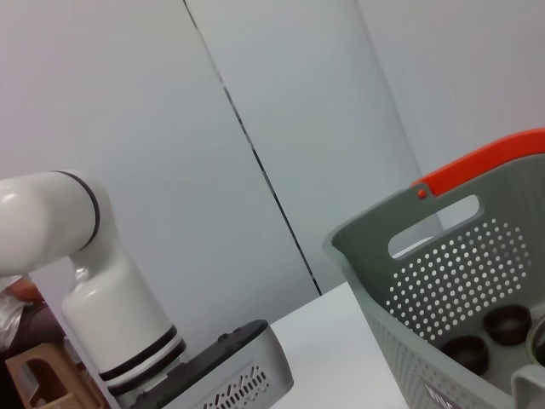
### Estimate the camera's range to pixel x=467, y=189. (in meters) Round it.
0.53

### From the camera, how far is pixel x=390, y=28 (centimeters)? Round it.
73

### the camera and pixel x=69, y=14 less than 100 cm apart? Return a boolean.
true

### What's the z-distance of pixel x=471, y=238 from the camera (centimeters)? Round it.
54

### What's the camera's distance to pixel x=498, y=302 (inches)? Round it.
22

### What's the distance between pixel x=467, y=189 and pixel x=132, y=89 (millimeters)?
480

